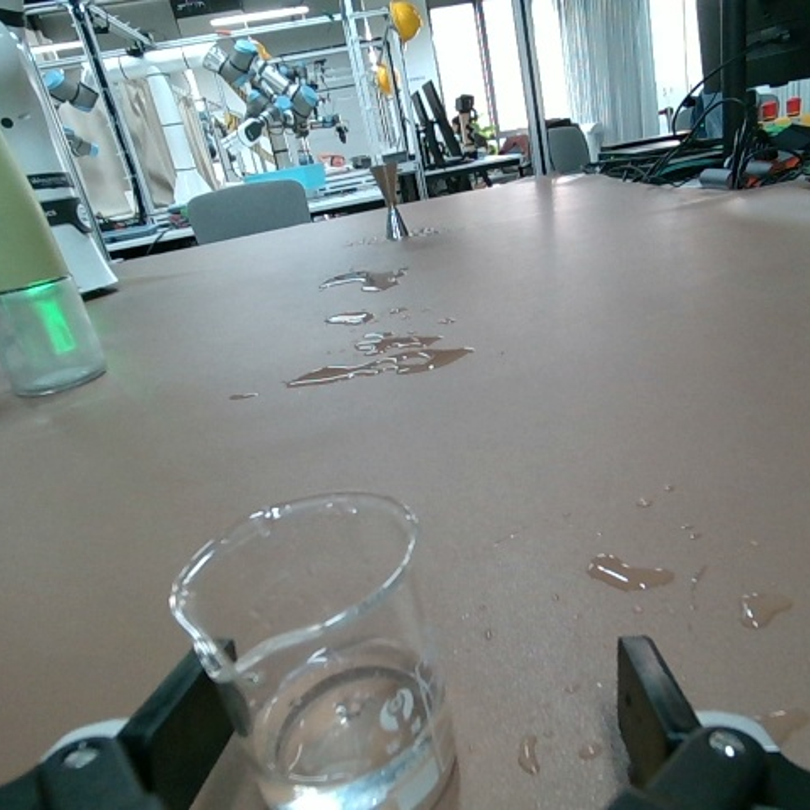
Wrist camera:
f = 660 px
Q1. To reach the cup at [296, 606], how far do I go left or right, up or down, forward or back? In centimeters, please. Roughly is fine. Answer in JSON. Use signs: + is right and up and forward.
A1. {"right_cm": -3, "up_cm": 2, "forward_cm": -1}

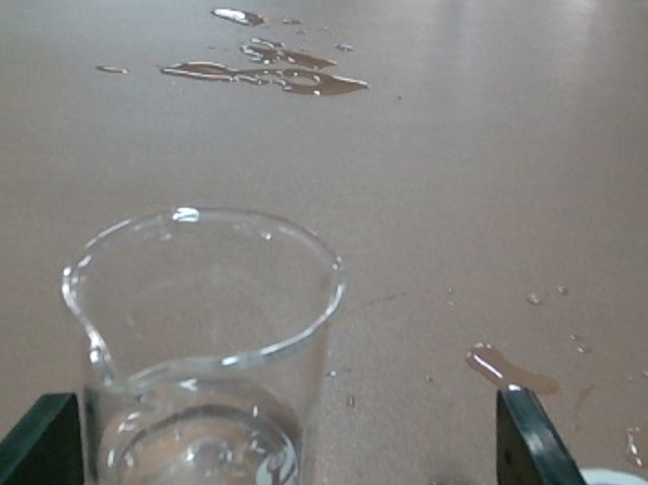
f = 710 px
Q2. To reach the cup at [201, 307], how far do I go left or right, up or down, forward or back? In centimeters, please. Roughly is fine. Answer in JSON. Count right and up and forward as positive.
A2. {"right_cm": -2, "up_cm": 3, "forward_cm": -2}

